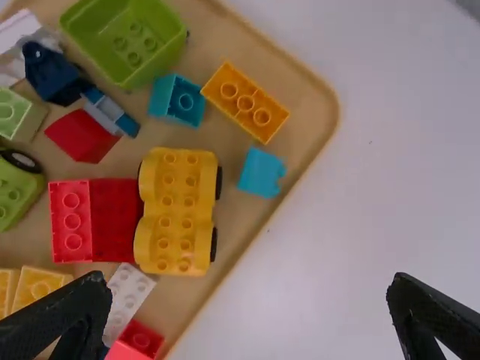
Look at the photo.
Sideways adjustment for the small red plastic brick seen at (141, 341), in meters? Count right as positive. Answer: -0.084
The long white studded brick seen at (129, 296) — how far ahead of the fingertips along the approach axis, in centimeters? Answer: 10.0
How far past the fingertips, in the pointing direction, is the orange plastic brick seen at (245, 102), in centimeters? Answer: 16.0
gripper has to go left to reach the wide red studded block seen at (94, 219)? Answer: Yes
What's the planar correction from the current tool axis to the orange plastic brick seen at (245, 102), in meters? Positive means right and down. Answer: [-0.001, -0.029]
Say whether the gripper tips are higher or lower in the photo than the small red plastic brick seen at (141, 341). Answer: Higher
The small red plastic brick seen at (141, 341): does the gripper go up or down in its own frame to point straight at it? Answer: down
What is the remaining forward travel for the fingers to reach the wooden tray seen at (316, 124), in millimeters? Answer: 174
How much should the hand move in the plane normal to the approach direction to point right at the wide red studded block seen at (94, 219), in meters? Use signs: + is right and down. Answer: [-0.116, 0.050]
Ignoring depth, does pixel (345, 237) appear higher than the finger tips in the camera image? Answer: Yes
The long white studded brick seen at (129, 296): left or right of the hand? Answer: left
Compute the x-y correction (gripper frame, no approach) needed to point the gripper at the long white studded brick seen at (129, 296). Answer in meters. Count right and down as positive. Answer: [-0.095, 0.113]
